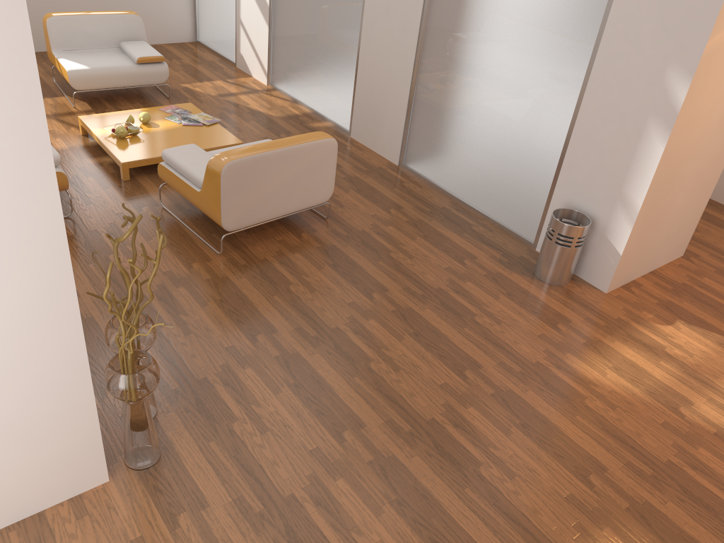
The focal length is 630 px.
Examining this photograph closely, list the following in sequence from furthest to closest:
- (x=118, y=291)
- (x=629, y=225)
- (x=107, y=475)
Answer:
(x=629, y=225) → (x=118, y=291) → (x=107, y=475)

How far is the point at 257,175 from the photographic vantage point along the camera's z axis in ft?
12.6

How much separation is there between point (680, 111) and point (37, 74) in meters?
3.20

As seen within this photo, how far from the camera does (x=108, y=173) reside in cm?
476

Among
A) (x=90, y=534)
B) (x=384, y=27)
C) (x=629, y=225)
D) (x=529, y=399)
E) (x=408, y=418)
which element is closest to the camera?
(x=90, y=534)

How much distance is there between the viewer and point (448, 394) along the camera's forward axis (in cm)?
318

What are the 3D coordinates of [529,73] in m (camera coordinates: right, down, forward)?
(1.11, -1.32, 4.18)

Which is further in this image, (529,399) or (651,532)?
(529,399)

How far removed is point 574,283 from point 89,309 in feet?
9.88

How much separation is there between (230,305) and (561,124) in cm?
241

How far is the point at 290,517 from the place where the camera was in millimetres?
2500

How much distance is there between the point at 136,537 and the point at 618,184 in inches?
128

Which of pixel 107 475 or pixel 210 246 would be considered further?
pixel 210 246

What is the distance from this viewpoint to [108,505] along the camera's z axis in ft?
8.06

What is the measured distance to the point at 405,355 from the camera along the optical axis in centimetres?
339

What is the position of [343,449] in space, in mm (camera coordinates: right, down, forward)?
(-84, 799, 2816)

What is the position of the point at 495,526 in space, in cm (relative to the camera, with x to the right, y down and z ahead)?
(55, 105, 257)

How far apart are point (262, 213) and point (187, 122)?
1801 mm

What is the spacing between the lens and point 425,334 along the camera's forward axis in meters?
3.57

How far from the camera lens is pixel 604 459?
2939 mm

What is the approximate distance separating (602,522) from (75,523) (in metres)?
2.12

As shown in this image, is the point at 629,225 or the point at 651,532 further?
the point at 629,225

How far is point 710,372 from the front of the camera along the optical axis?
3.57 m
